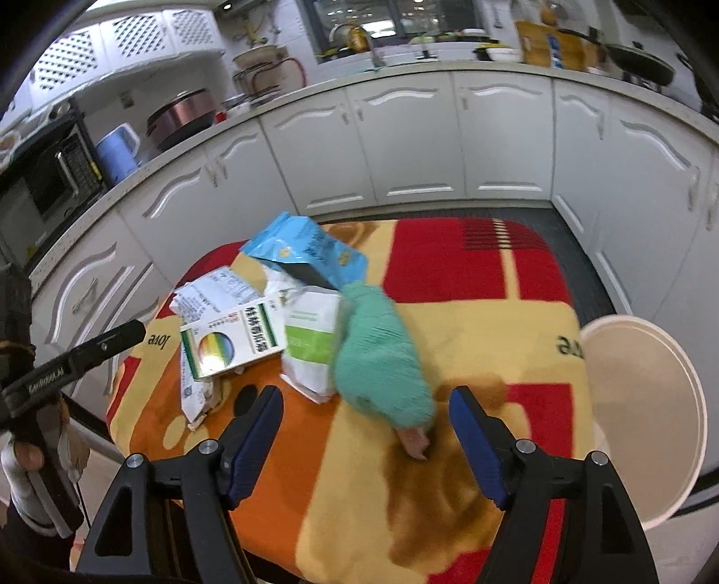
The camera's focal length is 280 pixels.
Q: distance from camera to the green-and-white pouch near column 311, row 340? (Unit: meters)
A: 0.197 m.
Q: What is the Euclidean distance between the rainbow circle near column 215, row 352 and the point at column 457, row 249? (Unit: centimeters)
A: 26.7 cm.
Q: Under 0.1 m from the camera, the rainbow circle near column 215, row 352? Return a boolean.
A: False
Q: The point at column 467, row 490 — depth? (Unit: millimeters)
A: 142 mm.
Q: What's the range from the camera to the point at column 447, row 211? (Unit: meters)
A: 1.275 m.
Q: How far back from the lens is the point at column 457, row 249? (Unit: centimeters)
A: 29.0 cm.
